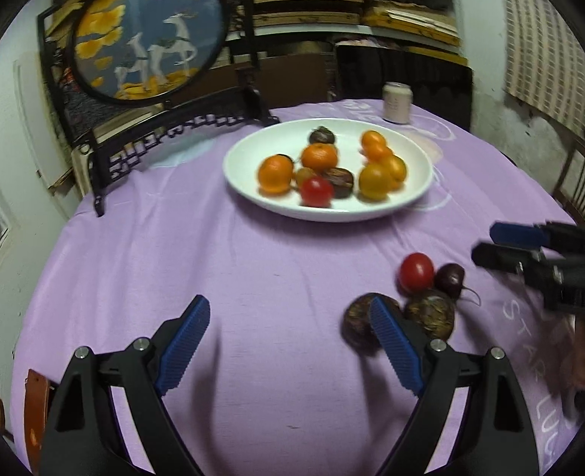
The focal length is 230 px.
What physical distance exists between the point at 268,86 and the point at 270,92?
0.03 metres

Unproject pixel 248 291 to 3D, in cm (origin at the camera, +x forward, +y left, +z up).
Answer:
(17.3, 3.4, -4.1)

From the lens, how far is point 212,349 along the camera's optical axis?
5.51 inches

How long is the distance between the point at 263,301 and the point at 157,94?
39.8cm

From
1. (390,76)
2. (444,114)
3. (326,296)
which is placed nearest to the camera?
(326,296)

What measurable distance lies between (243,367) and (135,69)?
0.45 meters

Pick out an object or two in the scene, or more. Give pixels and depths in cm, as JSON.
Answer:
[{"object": "brown fruit", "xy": [358, 323], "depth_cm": 12.9}, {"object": "plate", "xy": [247, 159], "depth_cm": 29.4}, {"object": "red tomato", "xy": [416, 270], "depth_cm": 14.7}]

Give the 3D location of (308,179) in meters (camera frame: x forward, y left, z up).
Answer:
(0.215, -0.015, 0.055)

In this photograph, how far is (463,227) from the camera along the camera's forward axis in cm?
20.1

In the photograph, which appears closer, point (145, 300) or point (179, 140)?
point (145, 300)

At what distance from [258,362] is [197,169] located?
310mm

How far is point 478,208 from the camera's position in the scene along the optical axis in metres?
0.22

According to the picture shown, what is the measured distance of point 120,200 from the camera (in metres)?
0.31

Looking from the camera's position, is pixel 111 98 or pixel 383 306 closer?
pixel 383 306

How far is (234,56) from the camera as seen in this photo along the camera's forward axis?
85.8 cm

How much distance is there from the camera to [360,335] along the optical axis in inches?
5.02

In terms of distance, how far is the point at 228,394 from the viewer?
0.12m

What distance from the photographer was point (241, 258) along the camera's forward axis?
0.20 m
